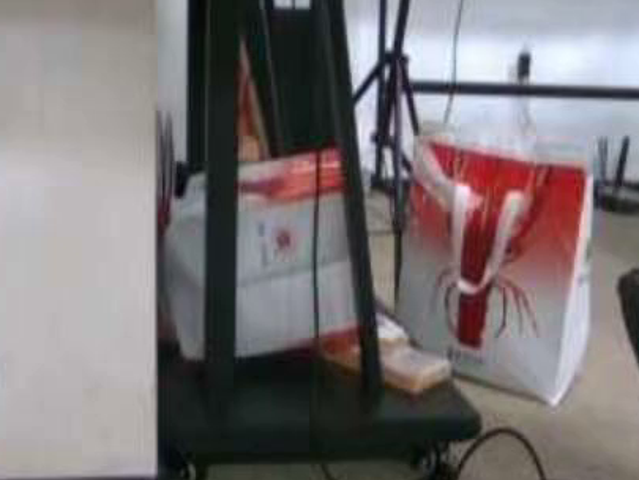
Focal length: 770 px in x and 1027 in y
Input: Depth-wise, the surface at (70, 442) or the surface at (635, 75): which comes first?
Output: The surface at (70, 442)
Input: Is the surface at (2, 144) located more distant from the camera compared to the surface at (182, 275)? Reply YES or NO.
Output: NO
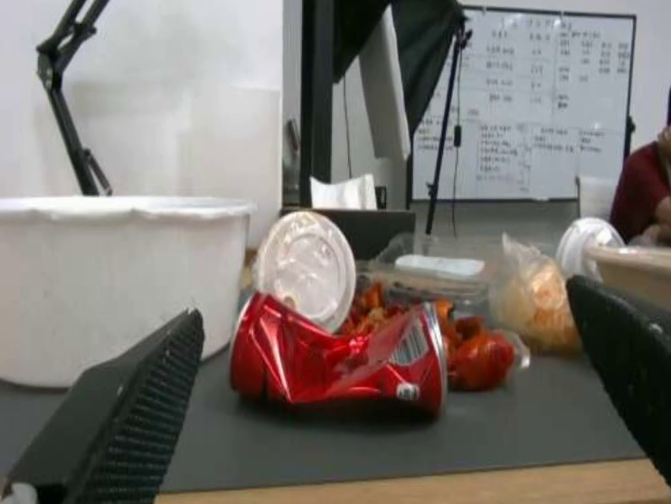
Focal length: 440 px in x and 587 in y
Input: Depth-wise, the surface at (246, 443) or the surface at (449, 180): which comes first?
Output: The surface at (246, 443)
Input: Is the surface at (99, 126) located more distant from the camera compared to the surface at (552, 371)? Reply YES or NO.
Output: YES
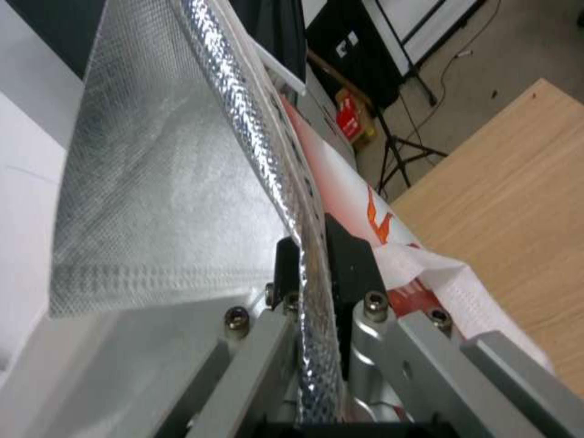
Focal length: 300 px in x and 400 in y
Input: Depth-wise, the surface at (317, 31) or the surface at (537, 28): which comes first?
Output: The surface at (537, 28)
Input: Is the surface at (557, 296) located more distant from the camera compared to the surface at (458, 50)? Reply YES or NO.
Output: NO
